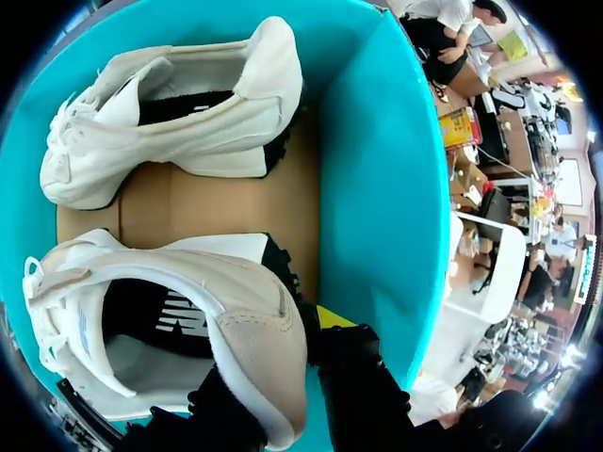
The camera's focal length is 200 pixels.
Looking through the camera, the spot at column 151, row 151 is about 86 millimetres away.
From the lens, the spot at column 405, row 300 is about 84 millimetres away.
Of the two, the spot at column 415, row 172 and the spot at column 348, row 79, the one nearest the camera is the spot at column 415, row 172.
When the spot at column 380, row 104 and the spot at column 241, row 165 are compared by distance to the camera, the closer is the spot at column 380, row 104.
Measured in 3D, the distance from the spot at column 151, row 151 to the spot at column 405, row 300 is 161 millimetres.
